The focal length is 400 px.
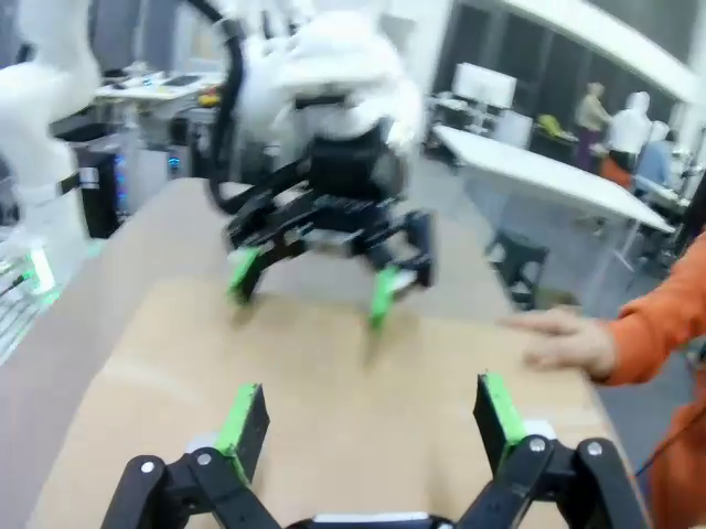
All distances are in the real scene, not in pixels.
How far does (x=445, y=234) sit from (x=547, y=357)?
45.2 centimetres

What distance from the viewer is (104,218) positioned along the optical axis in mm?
1746

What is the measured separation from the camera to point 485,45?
4.275 meters

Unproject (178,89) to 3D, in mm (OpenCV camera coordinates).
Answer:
(-920, -963, 1796)

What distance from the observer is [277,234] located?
0.274 metres

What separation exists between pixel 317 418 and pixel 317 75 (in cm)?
22.2

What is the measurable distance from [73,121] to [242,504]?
136.50 inches

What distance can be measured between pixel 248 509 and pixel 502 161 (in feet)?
5.212

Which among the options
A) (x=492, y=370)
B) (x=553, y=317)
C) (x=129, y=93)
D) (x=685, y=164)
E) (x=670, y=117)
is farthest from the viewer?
(x=670, y=117)

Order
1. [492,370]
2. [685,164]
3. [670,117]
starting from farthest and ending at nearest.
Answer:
1. [670,117]
2. [685,164]
3. [492,370]

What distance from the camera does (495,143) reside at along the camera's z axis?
5.915 ft

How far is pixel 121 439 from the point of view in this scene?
0.548ft

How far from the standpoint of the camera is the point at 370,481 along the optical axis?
7.28 inches

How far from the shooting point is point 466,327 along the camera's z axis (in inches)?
12.35

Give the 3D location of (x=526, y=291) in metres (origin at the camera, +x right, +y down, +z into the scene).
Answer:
(0.965, 0.099, 2.091)

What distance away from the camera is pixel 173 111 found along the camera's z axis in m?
1.819

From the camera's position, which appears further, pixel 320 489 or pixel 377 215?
pixel 377 215

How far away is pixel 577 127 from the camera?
4615 mm

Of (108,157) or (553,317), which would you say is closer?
(553,317)

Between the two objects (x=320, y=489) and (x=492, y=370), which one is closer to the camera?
(x=320, y=489)

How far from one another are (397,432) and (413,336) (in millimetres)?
91

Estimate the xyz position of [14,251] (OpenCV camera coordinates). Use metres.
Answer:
(-0.579, -0.038, 0.504)

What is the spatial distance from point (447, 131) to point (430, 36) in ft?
11.060
